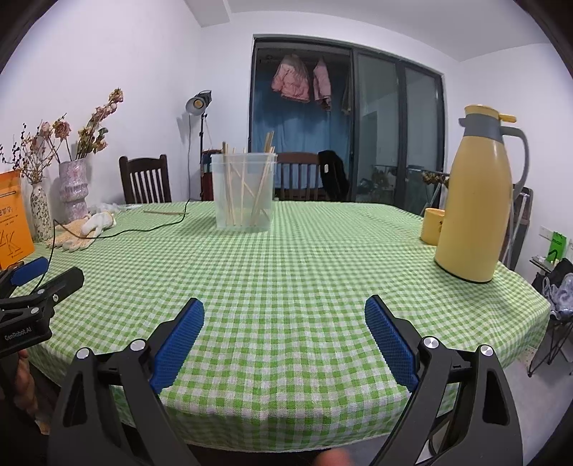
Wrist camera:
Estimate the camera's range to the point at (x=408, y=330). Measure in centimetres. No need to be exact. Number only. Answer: 8
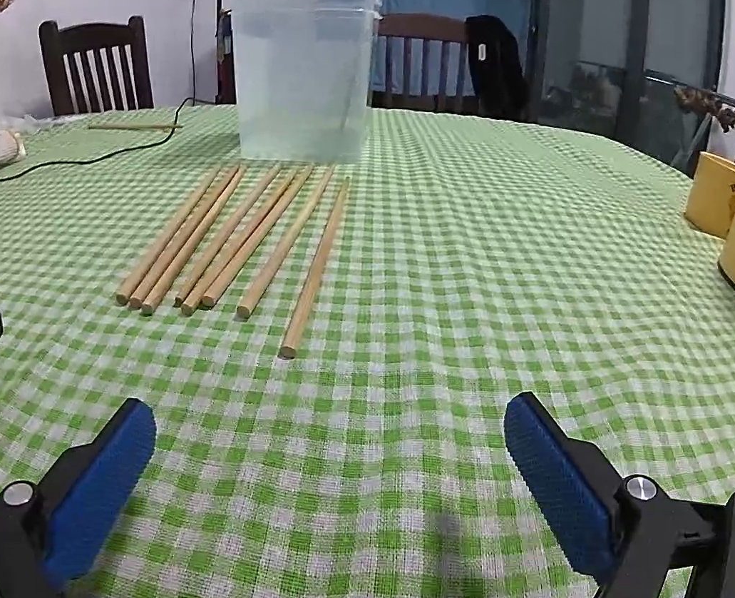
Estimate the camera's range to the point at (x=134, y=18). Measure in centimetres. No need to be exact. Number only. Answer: 92
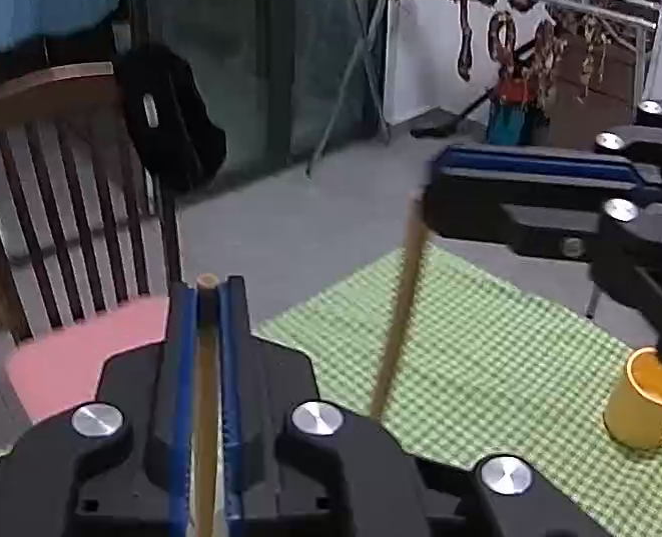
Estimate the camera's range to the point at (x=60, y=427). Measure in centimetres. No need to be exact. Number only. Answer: 8
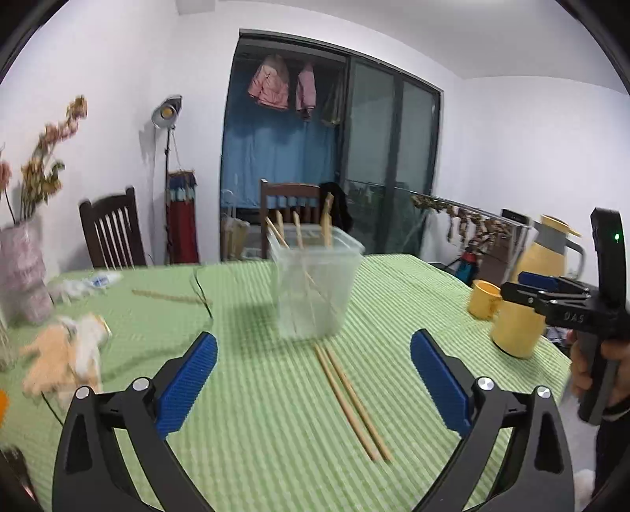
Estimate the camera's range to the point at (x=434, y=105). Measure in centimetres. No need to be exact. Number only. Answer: 218
